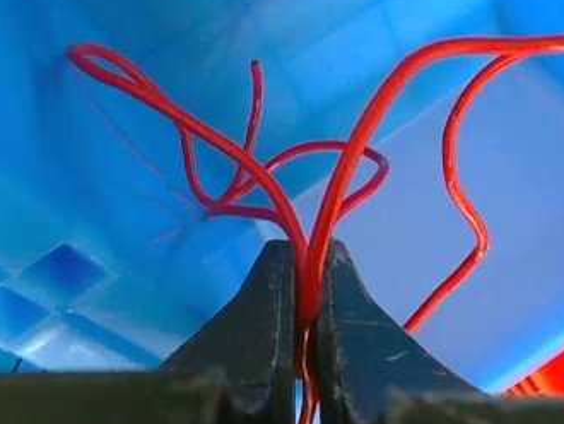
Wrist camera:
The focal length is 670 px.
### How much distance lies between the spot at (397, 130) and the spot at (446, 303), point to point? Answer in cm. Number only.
8.0

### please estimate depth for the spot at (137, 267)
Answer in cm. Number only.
10.9

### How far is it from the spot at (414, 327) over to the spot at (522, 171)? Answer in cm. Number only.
7.3

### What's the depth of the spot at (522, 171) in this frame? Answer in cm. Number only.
25.0

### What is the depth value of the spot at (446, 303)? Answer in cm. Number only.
23.8

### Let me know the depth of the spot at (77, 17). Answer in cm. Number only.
18.3

